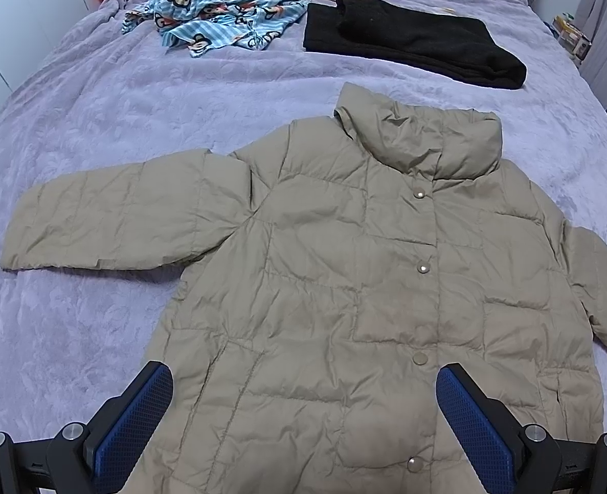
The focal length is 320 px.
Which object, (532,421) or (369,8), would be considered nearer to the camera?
(532,421)

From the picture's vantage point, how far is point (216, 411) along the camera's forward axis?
0.815ft

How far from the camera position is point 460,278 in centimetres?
31.4

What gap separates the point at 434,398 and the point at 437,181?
0.260m

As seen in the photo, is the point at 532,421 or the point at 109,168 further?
the point at 109,168

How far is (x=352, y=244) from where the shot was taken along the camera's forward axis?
1.100 feet

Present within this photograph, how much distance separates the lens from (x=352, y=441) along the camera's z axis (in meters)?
0.226

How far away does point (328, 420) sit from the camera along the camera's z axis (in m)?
0.241

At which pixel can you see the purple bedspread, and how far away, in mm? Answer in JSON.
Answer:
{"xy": [106, 140], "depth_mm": 432}

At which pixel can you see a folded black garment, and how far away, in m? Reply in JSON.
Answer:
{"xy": [412, 41], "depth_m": 0.523}

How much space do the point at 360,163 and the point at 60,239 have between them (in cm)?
40.5

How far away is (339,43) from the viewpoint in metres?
0.509

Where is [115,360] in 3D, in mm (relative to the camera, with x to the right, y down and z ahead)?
(-209, 121, 288)

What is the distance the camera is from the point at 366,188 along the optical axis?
367 millimetres

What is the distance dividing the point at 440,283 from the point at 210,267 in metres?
0.244

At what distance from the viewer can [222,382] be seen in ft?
0.862

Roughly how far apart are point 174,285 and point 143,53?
1.875ft

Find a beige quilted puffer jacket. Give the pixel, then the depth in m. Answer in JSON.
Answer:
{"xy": [350, 293], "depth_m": 0.312}

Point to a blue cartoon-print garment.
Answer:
(222, 0)

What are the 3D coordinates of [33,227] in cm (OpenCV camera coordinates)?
(-39.4, -3.9, 33.5)

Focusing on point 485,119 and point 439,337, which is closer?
point 439,337
